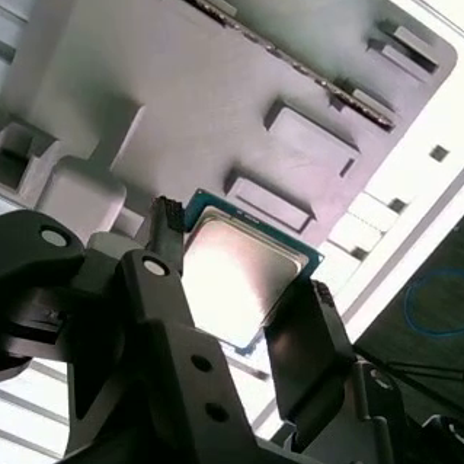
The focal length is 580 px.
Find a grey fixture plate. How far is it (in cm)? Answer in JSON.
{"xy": [112, 37], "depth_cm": 31.7}
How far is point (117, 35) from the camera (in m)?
0.32
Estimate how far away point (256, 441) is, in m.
0.09
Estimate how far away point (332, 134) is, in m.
0.33
